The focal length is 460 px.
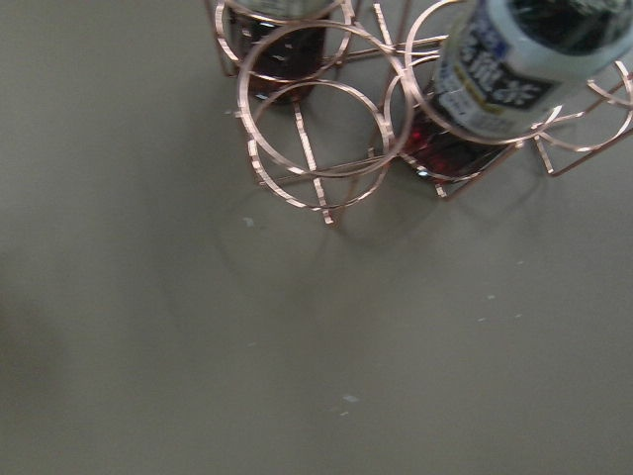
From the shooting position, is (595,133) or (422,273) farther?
(595,133)

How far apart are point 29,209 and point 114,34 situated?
0.145 metres

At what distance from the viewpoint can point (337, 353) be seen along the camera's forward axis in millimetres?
317

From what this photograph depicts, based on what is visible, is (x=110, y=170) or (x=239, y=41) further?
(x=110, y=170)

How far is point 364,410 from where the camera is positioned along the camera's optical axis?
12.24 inches

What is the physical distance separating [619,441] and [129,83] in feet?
1.424

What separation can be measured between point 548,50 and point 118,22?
1.018 feet

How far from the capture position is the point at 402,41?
36.6cm

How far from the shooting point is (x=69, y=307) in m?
0.310

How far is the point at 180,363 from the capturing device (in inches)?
12.14

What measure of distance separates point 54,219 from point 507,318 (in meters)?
0.327

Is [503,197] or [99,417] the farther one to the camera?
[503,197]

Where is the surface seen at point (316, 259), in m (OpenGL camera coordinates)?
(0.000, -0.014, -0.328)

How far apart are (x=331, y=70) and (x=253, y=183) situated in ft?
0.360

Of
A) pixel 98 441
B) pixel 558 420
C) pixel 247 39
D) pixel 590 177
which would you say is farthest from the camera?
pixel 590 177

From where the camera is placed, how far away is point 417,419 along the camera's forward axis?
1.024 ft

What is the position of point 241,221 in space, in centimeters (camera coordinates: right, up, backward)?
(-5.4, 1.4, -32.9)

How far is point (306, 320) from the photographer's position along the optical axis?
319 millimetres

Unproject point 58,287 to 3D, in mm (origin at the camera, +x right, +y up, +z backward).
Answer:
(-175, -32, -312)

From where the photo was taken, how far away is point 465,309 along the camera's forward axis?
329 mm

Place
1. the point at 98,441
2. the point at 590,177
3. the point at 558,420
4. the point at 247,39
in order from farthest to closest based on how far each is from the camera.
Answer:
the point at 590,177 → the point at 558,420 → the point at 98,441 → the point at 247,39

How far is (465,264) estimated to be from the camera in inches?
13.19

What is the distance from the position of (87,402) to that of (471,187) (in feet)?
1.007
